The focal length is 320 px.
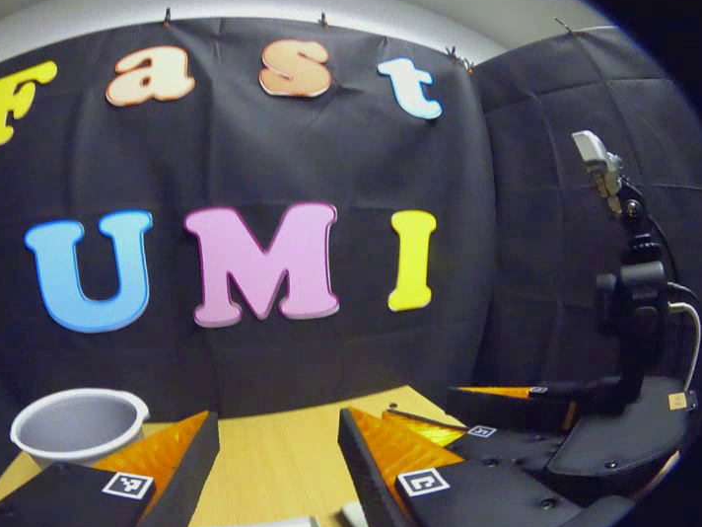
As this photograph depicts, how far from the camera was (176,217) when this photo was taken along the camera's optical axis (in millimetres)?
401

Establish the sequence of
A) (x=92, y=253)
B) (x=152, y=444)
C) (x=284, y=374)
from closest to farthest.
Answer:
(x=152, y=444) < (x=92, y=253) < (x=284, y=374)

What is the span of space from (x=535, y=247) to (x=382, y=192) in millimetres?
385

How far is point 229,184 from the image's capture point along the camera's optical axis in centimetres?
43.1

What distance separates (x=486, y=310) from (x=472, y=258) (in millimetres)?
138

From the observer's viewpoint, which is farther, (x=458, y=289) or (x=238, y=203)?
(x=458, y=289)

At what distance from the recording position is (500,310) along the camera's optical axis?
0.660 metres

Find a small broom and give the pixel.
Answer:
[356,522]

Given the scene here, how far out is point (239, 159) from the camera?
17.06 inches

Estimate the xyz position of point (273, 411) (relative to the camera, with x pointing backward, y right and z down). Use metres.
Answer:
(-0.489, -0.125, 0.297)

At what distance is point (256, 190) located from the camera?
0.450 metres

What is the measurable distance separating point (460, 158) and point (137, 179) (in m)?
0.608

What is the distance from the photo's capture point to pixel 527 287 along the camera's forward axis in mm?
633

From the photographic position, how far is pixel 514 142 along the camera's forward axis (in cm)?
62.8

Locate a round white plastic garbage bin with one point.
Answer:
(78, 423)

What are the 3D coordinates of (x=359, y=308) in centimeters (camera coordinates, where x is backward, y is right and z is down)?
(-54.1, 1.6, 8.7)

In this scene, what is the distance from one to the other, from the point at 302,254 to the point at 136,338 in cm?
30.2

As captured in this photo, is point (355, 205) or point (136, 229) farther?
point (355, 205)

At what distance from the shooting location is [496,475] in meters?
0.063
